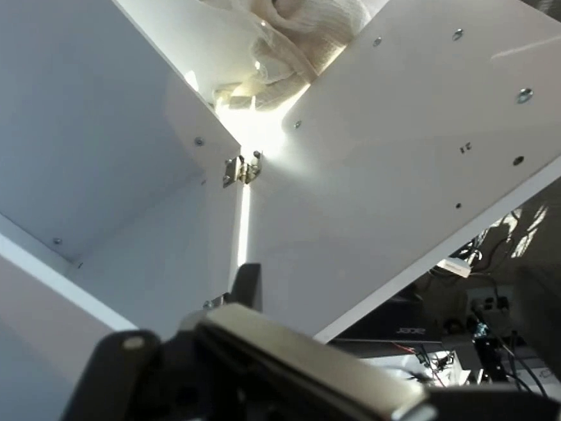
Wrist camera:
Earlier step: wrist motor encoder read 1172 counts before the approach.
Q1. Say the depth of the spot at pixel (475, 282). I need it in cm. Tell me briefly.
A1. Close to 175.4 cm.

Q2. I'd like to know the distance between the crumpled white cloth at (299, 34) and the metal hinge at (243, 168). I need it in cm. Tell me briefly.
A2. That's roughly 13.9 cm.

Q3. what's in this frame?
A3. A wrist-camera view of white panels joined by a metal hinge, with crumpled pale fabric at the top, a dark gripper at the bottom and cluttered electronics and cables at the right.

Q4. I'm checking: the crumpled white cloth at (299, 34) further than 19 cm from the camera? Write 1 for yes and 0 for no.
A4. 1

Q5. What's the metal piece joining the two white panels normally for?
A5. Letting a door swing open and shut

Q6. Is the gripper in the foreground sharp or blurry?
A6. Blurry

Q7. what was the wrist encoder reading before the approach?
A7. It read 1172 counts.

